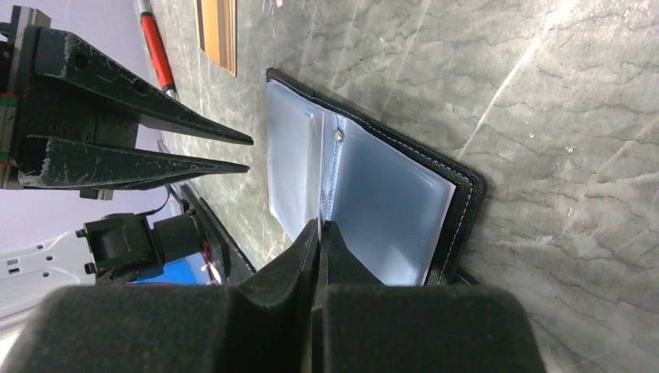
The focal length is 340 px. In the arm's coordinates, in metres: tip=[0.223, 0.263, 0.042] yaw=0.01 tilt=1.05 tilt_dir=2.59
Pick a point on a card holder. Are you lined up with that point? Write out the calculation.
Card holder: pixel (355, 176)
Where the gripper would land if lowered vertically: (363, 213)
Offset right in the image ≈ -0.007 m
Offset up in the image ≈ 0.017 m
Image right, in the arm's axes = (cos(yaw), sin(yaw)) = (cos(0.01), sin(0.01)) = (1.000, 0.010)
Image up, in the arm's axes = (-sin(yaw), cos(yaw)) = (-0.010, 1.000)
Move = offset right × image right + offset up × image up = -0.007 × (1.000, 0.010) + 0.017 × (-0.010, 1.000) = (-0.007, 0.017) m
New position = tip + move = (0.223, 0.263) + (-0.007, 0.017) = (0.216, 0.280) m
Length of the move = √((-0.007)² + 0.017²) = 0.018 m
Lined up (within 0.02 m)? 0.018 < 0.02, so yes
